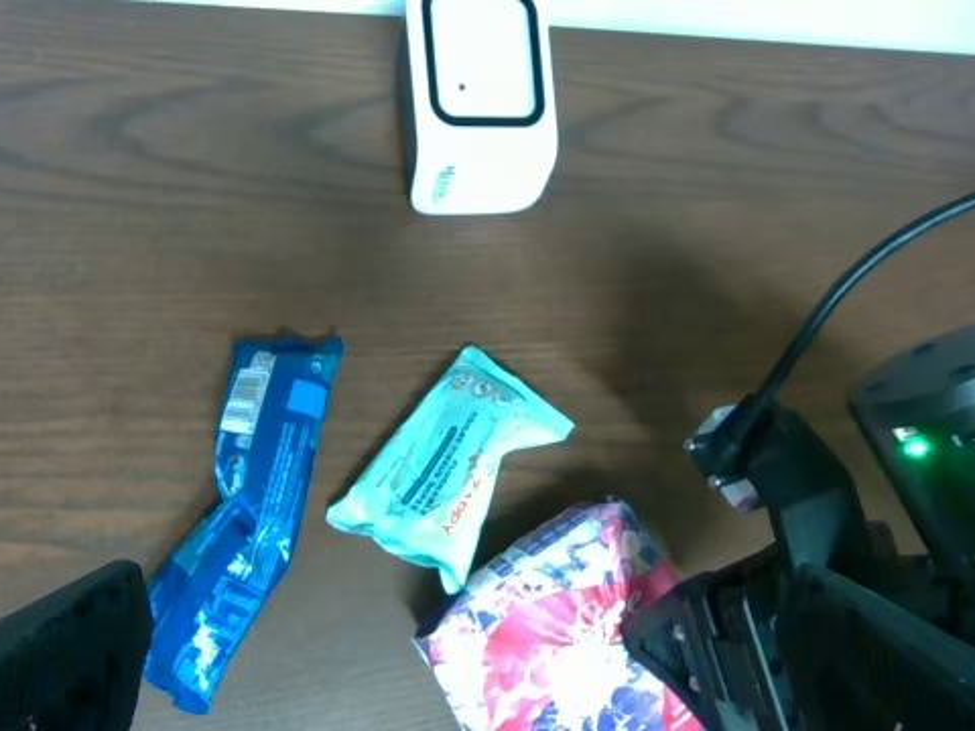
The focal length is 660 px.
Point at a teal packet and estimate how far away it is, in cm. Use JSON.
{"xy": [417, 504], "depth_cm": 34.6}
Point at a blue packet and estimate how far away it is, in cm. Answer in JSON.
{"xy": [222, 571], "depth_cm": 30.8}
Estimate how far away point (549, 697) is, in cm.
33.3
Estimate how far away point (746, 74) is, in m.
0.551
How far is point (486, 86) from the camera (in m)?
0.388
